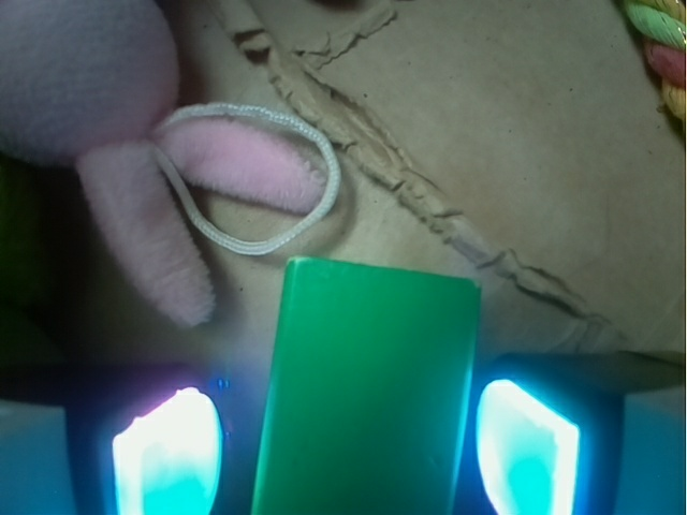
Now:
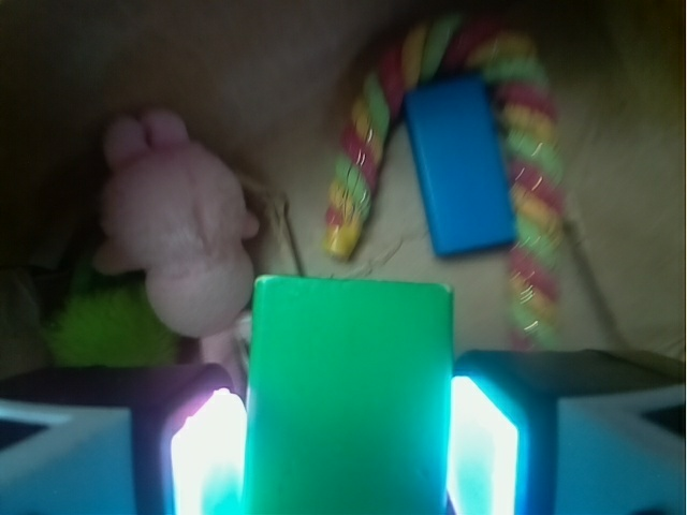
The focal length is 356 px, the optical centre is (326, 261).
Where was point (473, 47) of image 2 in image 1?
out of view
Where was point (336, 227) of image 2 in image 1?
out of view
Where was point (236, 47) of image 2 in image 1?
out of view
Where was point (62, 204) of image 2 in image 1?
out of view
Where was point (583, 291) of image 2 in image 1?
out of view
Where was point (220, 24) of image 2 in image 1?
out of view
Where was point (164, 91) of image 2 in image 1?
out of view
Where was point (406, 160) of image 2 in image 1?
out of view
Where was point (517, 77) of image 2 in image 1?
out of view
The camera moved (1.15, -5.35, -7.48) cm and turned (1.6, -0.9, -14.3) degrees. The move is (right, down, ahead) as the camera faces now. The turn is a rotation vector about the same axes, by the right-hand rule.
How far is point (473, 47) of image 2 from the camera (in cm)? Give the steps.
In image 1: out of view, so can't triangulate
Depth ≈ 12.7 cm
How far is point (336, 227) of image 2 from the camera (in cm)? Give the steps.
In image 1: out of view, so can't triangulate
Depth ≈ 14.2 cm
